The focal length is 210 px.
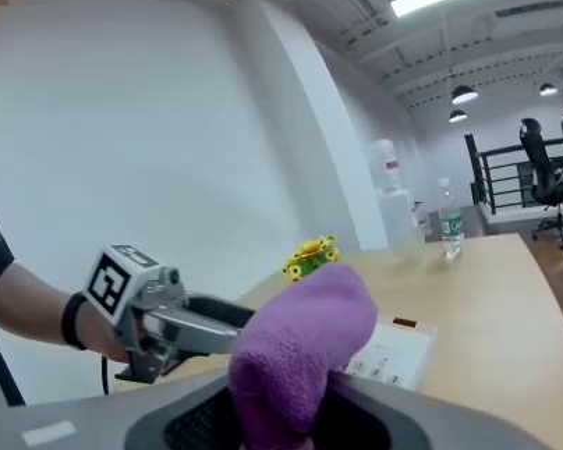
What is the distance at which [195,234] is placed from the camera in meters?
0.83

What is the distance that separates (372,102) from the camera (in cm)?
333.9

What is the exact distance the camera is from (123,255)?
19.3 cm

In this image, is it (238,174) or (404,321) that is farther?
(238,174)

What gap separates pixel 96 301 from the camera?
17.1 centimetres

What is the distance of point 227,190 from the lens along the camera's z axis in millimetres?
992

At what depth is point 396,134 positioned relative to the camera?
387.7 cm

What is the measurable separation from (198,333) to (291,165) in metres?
1.30

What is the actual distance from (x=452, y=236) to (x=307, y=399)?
0.67m

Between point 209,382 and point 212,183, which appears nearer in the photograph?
point 209,382

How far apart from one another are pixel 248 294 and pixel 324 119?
1.11m

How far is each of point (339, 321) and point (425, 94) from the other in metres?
6.59

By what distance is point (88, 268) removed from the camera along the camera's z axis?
20.99 inches

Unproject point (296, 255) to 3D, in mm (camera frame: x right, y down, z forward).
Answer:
(43, 89, 613)

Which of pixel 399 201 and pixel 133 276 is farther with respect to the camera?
pixel 399 201

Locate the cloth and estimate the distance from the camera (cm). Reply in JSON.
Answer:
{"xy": [289, 379], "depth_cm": 6.6}

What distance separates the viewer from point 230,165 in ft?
3.39

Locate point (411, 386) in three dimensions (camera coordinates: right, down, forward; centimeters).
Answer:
(16.3, 19.1, 18.4)
